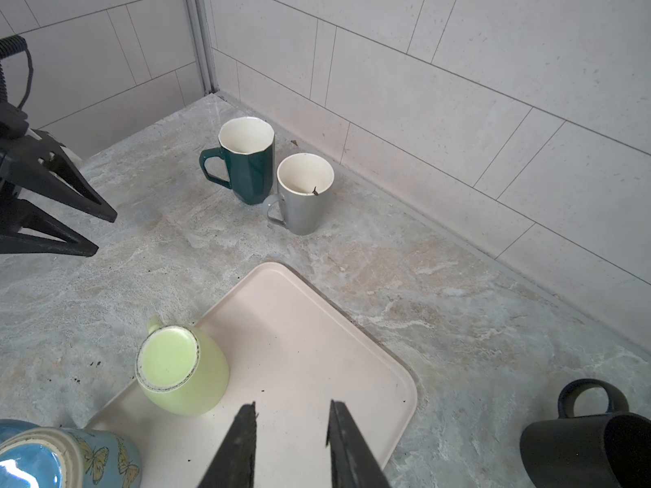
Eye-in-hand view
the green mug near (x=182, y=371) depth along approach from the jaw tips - 0.121m
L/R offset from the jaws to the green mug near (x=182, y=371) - Left 0.097m
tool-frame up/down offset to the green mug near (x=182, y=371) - Down 0.106m
